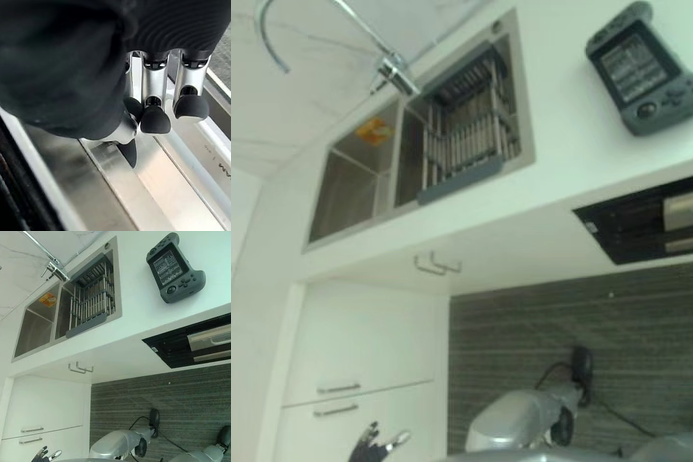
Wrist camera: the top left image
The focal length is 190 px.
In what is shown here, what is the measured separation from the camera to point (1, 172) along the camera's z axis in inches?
4.29

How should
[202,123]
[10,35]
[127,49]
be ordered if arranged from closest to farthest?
[10,35]
[127,49]
[202,123]

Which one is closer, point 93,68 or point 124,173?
point 93,68

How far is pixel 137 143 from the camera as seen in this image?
15.3 cm

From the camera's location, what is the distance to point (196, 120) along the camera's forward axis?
0.392ft

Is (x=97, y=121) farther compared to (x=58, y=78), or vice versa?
(x=97, y=121)

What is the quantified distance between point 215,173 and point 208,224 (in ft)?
0.12

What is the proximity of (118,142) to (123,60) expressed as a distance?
0.05 metres

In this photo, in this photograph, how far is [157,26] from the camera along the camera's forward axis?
0.06 meters

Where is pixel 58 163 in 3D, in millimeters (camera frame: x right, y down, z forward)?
(-28, 24, 95)

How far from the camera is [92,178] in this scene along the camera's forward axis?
0.09 meters

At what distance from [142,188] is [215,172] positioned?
0.07m

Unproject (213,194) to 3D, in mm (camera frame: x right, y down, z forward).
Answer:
(68, 55, 124)

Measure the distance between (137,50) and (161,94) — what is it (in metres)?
0.06

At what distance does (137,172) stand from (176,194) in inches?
1.18

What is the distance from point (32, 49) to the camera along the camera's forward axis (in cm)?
4.7

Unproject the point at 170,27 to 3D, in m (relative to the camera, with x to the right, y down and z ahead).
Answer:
(0.018, -0.029, 0.064)

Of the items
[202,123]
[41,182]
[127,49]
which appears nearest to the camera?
[127,49]

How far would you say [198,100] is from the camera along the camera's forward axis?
122mm

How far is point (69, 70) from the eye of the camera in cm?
5.3

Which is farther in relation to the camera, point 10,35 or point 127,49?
point 127,49

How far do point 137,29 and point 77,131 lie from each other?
0.136ft

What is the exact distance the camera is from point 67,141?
0.326ft
